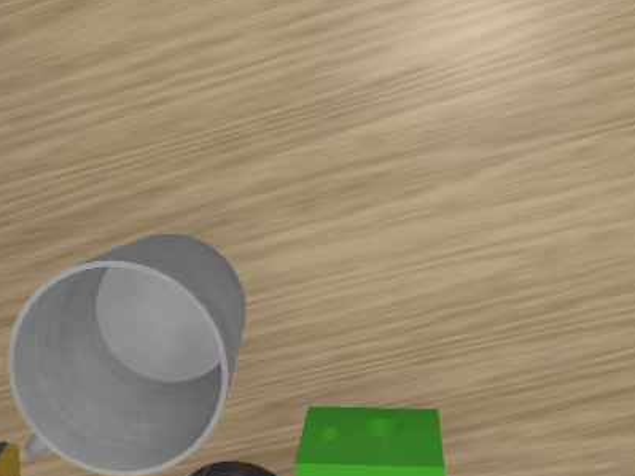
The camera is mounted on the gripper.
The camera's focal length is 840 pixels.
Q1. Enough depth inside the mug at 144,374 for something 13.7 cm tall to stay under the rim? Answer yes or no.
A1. No

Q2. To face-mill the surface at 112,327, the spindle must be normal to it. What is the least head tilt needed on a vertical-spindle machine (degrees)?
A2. 0°

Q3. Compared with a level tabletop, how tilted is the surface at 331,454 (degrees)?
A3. 90°

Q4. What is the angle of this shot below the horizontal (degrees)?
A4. 76°

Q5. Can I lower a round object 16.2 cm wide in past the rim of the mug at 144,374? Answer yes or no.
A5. No

